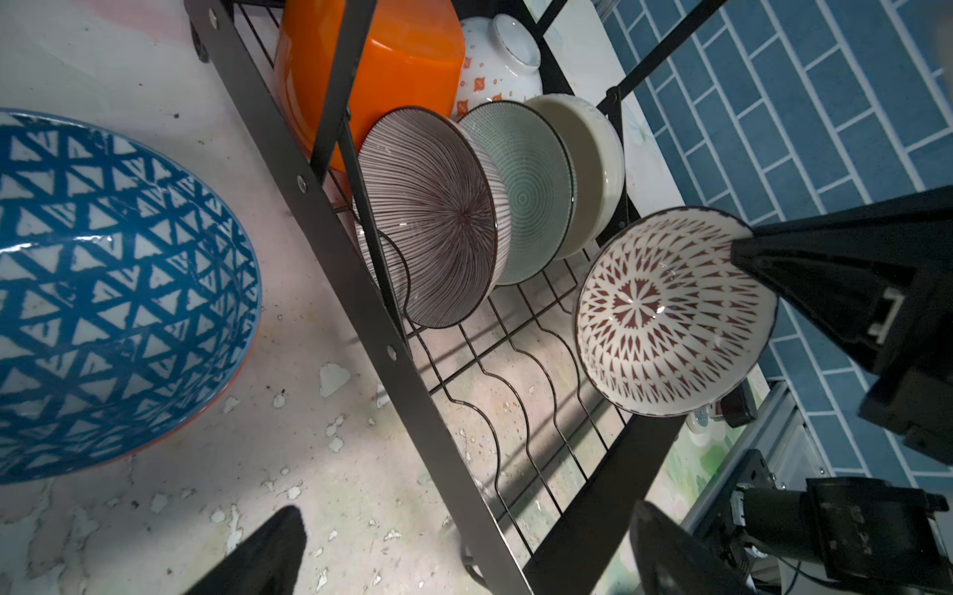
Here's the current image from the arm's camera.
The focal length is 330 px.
[request] Shift needed to aim at the orange bowl at (415, 48), excluding any forward motion (inches)?
[reply] 0.9 inches left; 5.2 inches up
[request] Aligning with the blue bowl at (130, 279). Lateral correction? Vertical correction (inches)?
[reply] 6.1 inches left; 1.4 inches up
[request] Please say if the dish rack at (527, 323) is on the left or right of the tool.
[reply] right
[request] Along the approach direction, how far must the gripper still advance to reach the blue bowl at (130, 279) (inches)?
[reply] 3.5 inches
[request] From the tips of the fingers, how far forward along the approach axis is the dish rack at (527, 323) (inches)?
[reply] 7.6 inches
[request] How far past the fingertips, in the pointing direction, is the orange bowl at (415, 48) (inches)?
[reply] 6.4 inches
